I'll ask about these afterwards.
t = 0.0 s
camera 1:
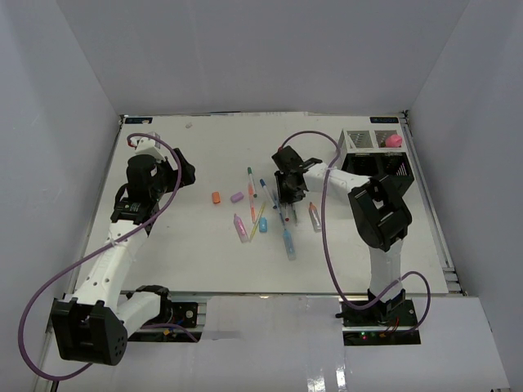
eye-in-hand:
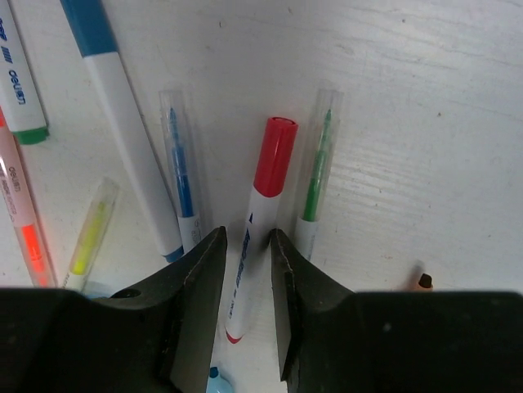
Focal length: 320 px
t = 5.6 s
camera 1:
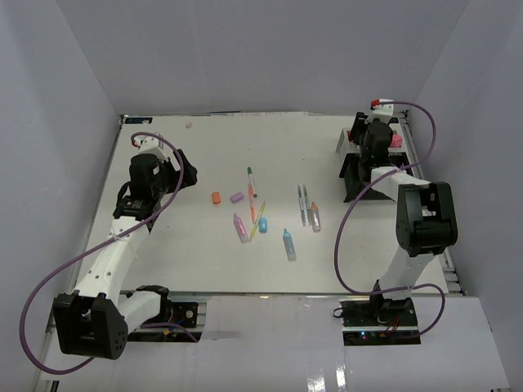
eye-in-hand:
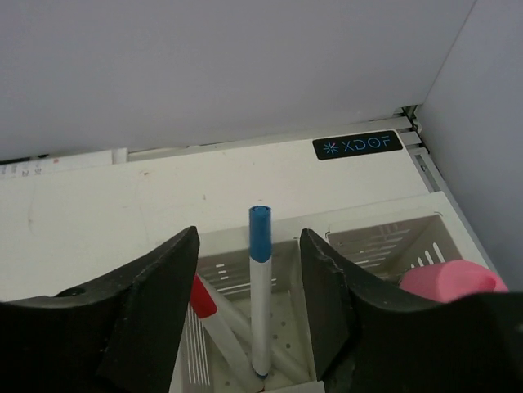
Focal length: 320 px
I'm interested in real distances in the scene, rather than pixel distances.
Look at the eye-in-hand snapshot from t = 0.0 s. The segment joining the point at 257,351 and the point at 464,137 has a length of 6.2 inches.
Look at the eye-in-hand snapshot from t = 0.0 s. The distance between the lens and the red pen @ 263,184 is 5.2 inches.
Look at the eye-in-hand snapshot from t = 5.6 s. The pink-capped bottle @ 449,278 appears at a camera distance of 6.2 inches.
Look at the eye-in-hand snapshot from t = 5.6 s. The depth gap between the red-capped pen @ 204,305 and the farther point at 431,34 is 6.9 inches.
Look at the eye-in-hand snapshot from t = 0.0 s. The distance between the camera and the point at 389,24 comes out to 4.3 inches.
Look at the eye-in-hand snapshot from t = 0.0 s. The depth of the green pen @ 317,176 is 5.4 inches.
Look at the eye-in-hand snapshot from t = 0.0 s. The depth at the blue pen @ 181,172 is 5.4 inches.
